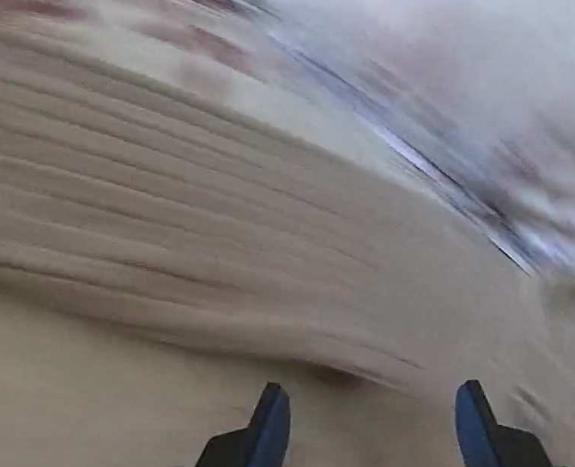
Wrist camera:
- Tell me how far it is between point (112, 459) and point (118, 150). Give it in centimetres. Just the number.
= 11.4
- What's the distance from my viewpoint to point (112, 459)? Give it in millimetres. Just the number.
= 115
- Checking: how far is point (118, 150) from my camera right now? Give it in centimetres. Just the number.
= 17.6
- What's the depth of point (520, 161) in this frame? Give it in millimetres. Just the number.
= 281
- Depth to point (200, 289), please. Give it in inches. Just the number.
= 6.5
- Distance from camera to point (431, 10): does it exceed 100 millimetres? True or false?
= True.
